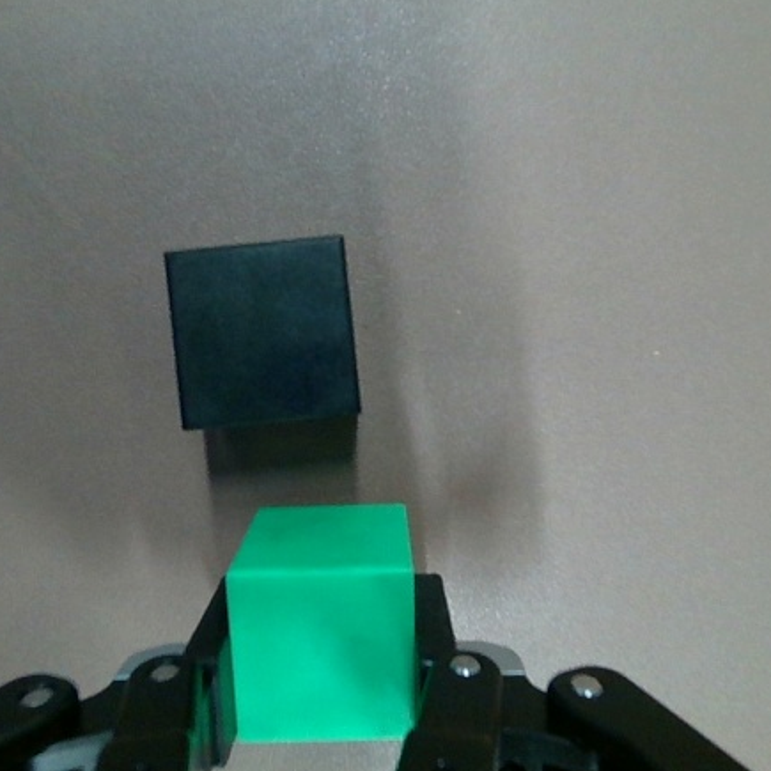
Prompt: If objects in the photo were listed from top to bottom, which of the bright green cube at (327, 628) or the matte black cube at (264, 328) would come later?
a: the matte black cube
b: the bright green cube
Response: b

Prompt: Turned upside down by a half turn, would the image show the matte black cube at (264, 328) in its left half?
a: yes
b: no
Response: b

